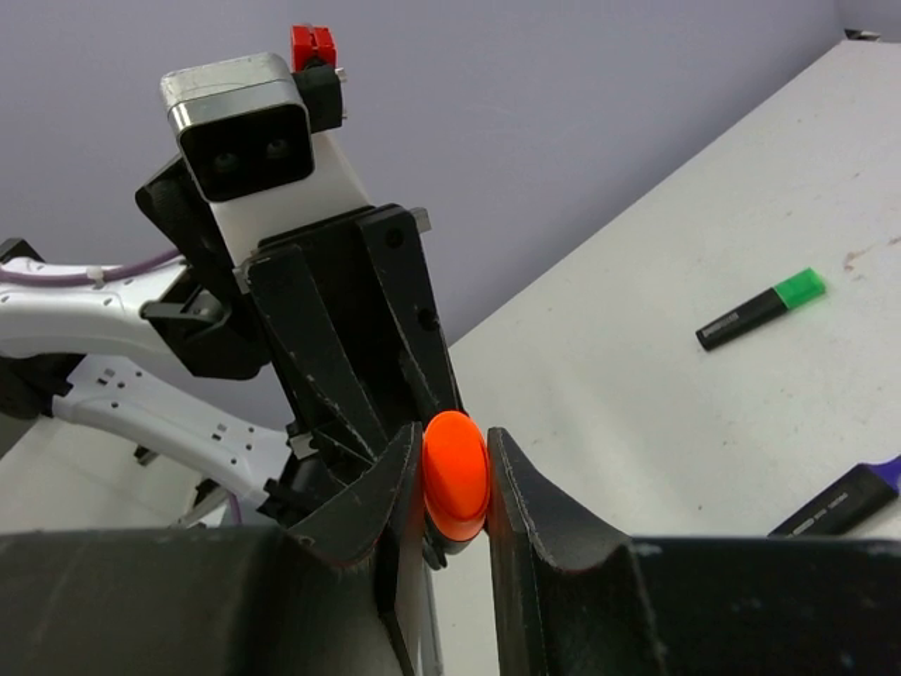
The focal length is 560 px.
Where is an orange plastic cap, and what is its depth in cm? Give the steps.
Location: (455, 454)
Opposite edges: (456, 411), (456, 540)
Size in pixels = 540 - 411 = 129 px
True size: about 2.9 cm
Depth = focal length * true size / size in pixels = 560 * 2.9 / 129 = 12.6 cm
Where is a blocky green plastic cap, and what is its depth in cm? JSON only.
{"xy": [803, 288], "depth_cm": 44.9}
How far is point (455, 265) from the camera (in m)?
0.77
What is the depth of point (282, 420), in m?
0.88
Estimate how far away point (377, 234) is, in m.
0.20
